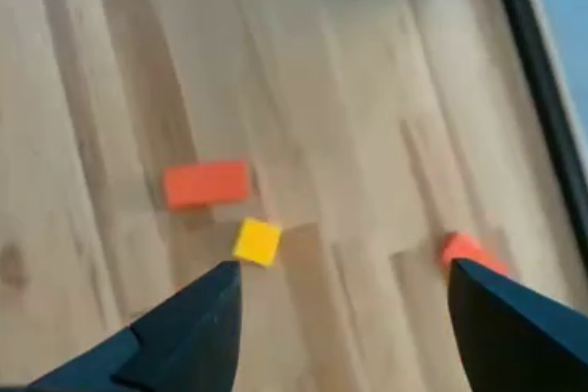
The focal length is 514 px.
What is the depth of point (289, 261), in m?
0.424
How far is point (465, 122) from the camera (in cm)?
47.5
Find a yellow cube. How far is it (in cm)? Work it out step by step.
Position in the image: (258, 240)
Opposite edges: (251, 262), (262, 220)
Span in the image = sqrt((262 - 251)**2 + (262 - 220)**2) = 43 px
Physical span ~ 3.2 cm
Depth = focal length * physical span / span in the image = 514 * 3.2 / 43 = 38.3 cm
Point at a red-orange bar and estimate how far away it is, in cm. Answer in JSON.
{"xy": [207, 183], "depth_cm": 38.8}
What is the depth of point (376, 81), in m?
0.461
